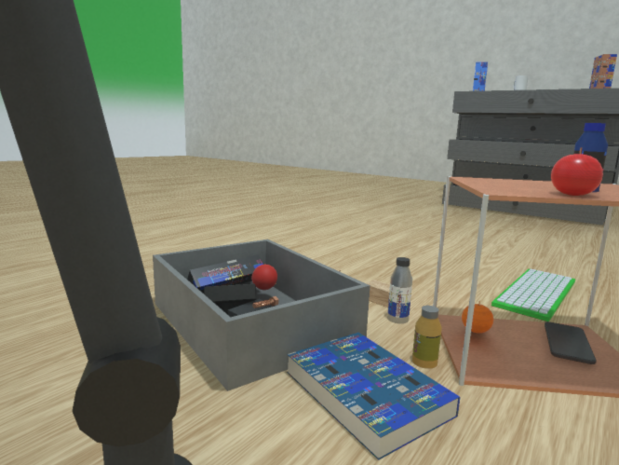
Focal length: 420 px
I need to know: is point column 527, row 380 nearer the camera than the phone near column 569, row 343 is? Yes or no? yes
How big is the depth gap between the keyboard near column 535, row 294 and the bottle near column 427, row 338? 0.333 m
At what distance from the camera does point column 363, row 347 appear? 0.749 m
